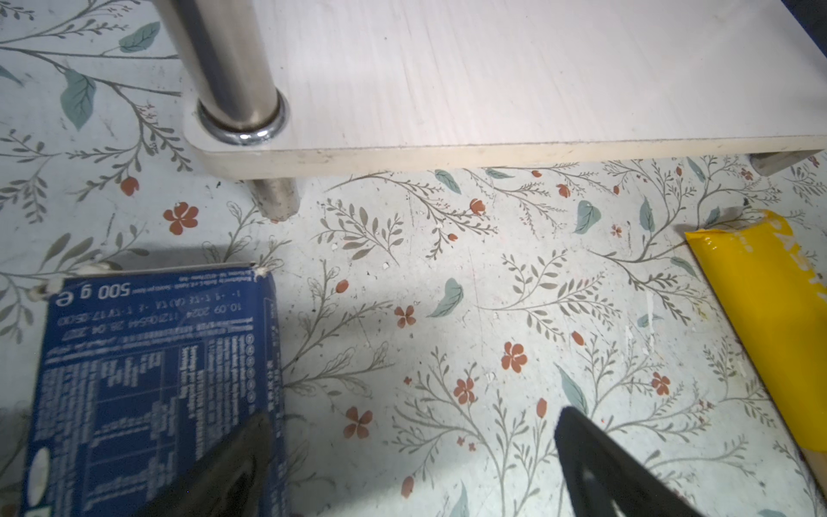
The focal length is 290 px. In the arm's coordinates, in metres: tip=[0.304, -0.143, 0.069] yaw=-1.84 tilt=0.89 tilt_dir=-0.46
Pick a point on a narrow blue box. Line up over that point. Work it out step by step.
Narrow blue box: at (159, 358)
Going straight down, the gripper lands at: (388, 411)
Error right in the picture ~ -0.087 m
Error up in the picture ~ 0.019 m
Picture right, in the arm's axes = (cos(yaw), sin(yaw)) = (cos(-1.84), sin(-1.84)) = (-0.266, -0.964)
Picture up, in the arm's axes = (-sin(yaw), cos(yaw)) = (0.964, -0.266)
Move = error right * picture right + error up * picture up = -0.087 * (-0.266, -0.964) + 0.019 * (0.964, -0.266) = (0.041, 0.079) m
Target = tip + move = (0.304, -0.143) + (0.041, 0.079) = (0.345, -0.064) m
Distance to move = sqrt(0.041**2 + 0.079**2) = 0.089 m
Lined up before moving (within 0.02 m)? 0.089 >= 0.02, so no
